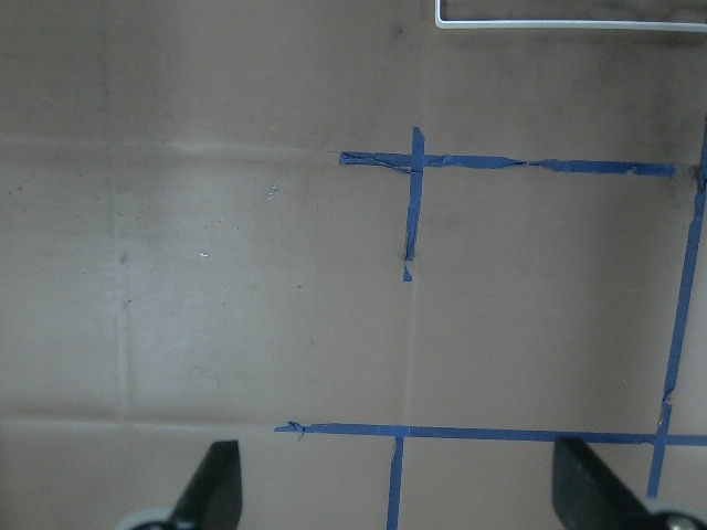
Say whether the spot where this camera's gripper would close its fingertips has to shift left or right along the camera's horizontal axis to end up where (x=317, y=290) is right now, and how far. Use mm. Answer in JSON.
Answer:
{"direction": "left", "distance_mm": 47}

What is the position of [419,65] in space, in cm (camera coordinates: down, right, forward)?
(-15.7, 4.7, 40.8)

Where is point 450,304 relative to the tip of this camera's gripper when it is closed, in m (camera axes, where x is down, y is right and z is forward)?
(-0.023, 0.068, 0.285)

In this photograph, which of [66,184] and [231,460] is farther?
[66,184]

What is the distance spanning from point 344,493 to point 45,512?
283 mm

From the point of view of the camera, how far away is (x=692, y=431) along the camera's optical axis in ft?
1.54

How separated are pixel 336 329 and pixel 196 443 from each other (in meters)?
0.17

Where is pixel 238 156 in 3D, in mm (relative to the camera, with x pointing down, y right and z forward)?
(-87, -100, 420)

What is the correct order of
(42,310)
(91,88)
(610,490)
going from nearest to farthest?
1. (610,490)
2. (91,88)
3. (42,310)

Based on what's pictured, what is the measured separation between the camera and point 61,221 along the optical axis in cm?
42.7

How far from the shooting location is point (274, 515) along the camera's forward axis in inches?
18.93

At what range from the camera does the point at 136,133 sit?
0.41 m

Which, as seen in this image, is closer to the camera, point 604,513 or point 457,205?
point 604,513

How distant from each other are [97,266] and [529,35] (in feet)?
1.32

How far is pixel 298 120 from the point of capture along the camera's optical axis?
41.5 cm

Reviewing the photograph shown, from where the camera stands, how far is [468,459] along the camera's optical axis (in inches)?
18.58

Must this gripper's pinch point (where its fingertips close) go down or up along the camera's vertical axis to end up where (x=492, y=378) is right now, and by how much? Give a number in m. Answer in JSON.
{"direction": "down", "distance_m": 0.044}

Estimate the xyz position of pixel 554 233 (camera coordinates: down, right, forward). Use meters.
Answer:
(-0.024, 0.165, 0.434)

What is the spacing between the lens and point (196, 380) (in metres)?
0.46

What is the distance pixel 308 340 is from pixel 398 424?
0.11 meters

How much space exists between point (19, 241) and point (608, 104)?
502 mm

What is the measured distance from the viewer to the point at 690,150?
0.42 m

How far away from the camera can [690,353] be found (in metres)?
0.45

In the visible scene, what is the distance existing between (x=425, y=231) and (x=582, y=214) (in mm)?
133

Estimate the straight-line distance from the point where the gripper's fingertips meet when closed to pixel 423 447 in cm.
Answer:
33.3

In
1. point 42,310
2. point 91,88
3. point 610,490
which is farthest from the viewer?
point 42,310
